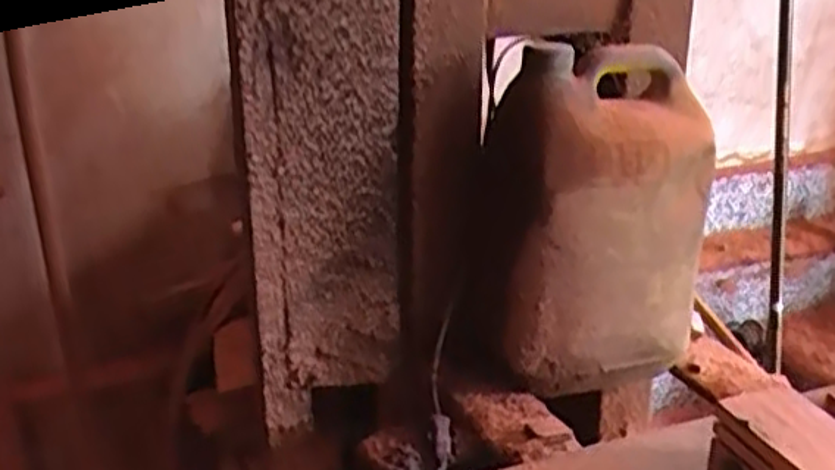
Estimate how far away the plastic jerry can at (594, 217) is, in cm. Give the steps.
Edge pixels: (608, 45), (578, 393)
Real size ≈ 29.8 cm
Apparent size = √((608 - 578)² + (393 - 45)²) = 349 px
Focal length ≈ 890 px
Distance = focal length · real size / apparent size = 890 · 29.8 / 349 = 76.0 cm
